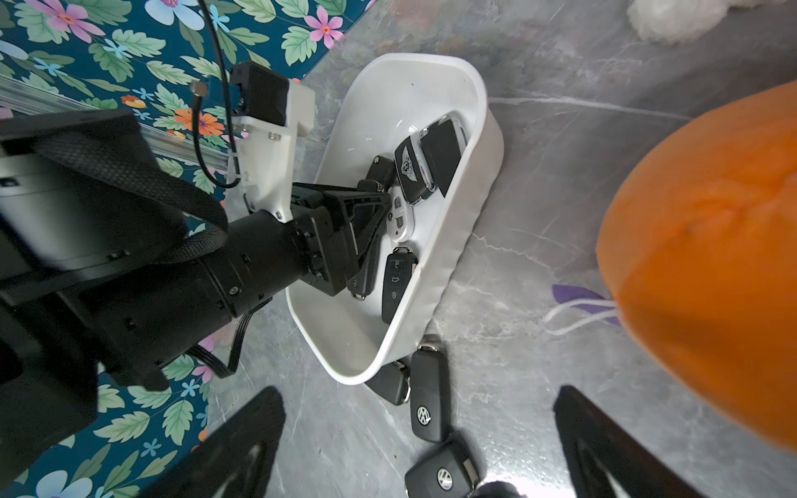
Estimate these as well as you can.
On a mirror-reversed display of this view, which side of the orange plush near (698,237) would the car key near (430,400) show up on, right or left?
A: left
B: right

B

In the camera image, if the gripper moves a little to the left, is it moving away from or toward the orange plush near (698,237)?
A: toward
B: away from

B

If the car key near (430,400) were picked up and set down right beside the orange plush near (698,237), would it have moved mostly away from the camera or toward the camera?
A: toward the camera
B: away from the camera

A

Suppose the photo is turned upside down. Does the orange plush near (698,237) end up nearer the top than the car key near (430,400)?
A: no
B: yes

A

